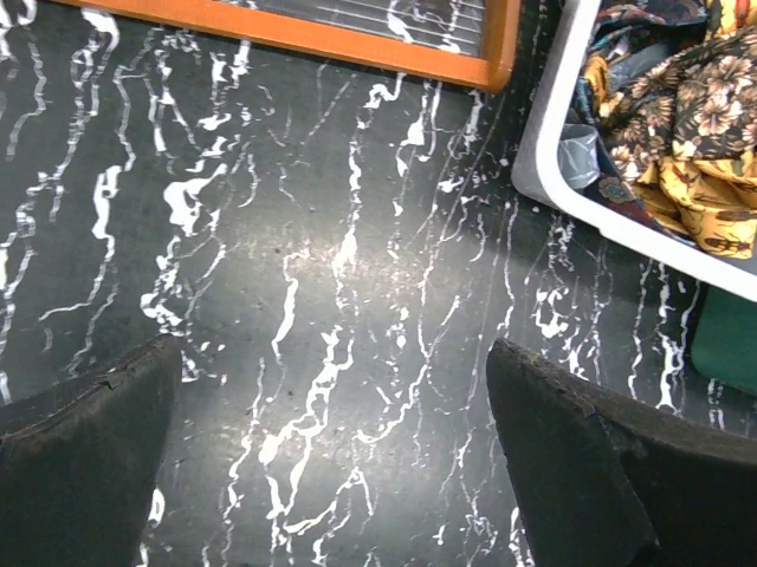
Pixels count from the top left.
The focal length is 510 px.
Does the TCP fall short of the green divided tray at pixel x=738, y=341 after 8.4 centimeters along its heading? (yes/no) yes
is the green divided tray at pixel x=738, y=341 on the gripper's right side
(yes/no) yes
